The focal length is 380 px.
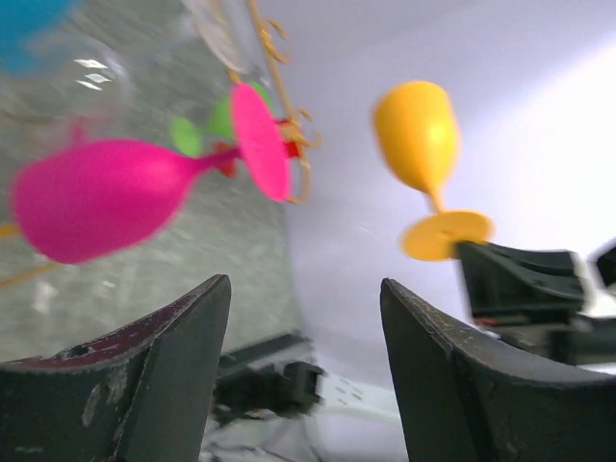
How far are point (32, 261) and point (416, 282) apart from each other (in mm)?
719

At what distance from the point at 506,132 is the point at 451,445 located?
86.0 cm

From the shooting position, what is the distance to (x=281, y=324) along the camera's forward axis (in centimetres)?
86.9

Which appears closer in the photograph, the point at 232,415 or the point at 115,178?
the point at 115,178

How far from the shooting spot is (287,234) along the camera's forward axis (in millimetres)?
982

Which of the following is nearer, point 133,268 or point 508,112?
point 133,268

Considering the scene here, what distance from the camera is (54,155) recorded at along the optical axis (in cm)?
24.1

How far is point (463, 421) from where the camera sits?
0.07m

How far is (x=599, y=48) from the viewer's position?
0.72 m

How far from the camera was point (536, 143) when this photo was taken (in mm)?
764

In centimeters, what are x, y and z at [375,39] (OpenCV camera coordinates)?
(17.2, -48.3, 93.0)

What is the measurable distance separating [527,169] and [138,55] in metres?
0.77

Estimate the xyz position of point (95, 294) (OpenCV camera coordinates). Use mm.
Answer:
(-268, 77, 472)

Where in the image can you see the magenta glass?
(115,192)

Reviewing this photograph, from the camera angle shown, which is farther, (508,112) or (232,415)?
(508,112)

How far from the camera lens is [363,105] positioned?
95.2cm

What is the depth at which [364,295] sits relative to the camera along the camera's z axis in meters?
0.91

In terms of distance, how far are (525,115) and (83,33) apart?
81.5 cm
